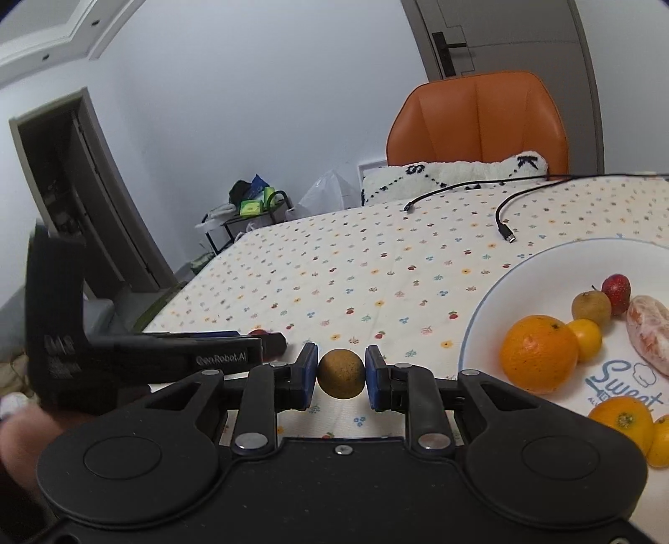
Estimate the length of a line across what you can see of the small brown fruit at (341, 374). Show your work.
Real span ~ 2.1 cm
Endpoints: (341, 348), (341, 399)
Apparent span = 399 - 348 = 51 px
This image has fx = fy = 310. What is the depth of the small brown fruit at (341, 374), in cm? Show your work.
Distance from the camera = focal length * real span / apparent span = 310 * 2.1 / 51 = 12.8 cm
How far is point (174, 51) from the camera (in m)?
1.435
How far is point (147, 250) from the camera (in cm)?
233.4
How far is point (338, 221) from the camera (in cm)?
44.2
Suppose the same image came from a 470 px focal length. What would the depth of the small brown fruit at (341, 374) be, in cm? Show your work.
Distance from the camera = focal length * real span / apparent span = 470 * 2.1 / 51 = 19.4 cm
